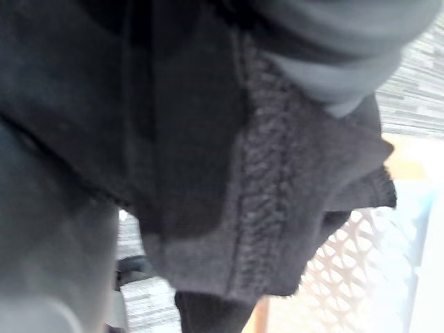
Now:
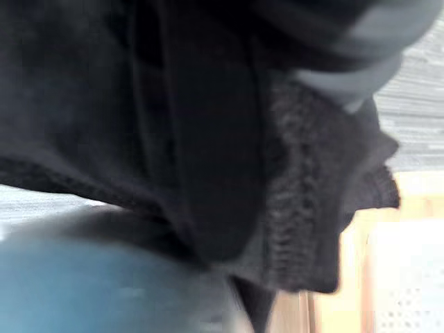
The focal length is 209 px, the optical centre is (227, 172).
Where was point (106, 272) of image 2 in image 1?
out of view
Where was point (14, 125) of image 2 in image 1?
out of view
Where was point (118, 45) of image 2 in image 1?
moved
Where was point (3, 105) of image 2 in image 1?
out of view
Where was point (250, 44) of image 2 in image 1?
moved
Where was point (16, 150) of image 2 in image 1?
out of view
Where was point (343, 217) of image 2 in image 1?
on the gripper
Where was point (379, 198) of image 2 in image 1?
on the gripper
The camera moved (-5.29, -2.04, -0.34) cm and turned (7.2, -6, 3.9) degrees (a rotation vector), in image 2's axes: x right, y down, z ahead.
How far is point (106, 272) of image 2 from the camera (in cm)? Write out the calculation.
Match in image 1: out of view, so can't triangulate
Depth ~ 6.9 cm
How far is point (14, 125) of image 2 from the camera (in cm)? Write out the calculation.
Match in image 1: out of view, so can't triangulate
Depth ~ 7.2 cm
